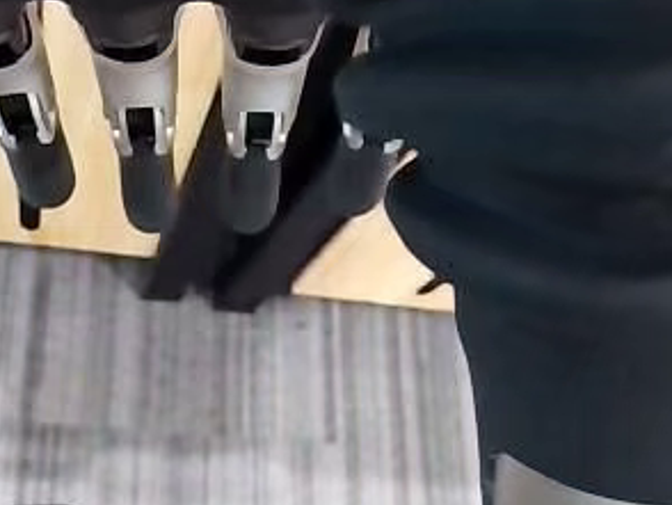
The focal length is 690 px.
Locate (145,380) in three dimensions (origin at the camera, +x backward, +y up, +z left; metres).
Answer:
(-0.658, -0.124, 0.188)

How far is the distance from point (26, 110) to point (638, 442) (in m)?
0.122

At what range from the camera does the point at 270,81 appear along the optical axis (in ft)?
0.468

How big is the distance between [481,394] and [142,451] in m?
0.599

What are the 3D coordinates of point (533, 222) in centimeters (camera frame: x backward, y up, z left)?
(-6.9, 0.2, -1.8)

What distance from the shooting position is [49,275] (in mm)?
667

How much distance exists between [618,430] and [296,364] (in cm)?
67.0

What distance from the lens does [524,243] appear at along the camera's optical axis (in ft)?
0.232

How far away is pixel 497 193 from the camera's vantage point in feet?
0.229

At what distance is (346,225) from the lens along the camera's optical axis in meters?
0.581

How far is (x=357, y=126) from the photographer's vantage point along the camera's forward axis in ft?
0.258

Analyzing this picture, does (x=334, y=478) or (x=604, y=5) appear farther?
(x=334, y=478)

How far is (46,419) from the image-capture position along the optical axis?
1.975 feet

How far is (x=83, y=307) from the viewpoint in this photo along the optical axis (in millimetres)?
666

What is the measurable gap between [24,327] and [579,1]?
663mm

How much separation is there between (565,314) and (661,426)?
0.016 metres

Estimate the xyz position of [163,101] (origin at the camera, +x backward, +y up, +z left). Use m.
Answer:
(-0.153, 0.032, 0.037)

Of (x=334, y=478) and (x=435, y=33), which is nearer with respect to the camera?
(x=435, y=33)

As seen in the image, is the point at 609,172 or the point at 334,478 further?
the point at 334,478

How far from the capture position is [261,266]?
0.635 m

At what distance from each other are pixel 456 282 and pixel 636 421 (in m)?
0.023
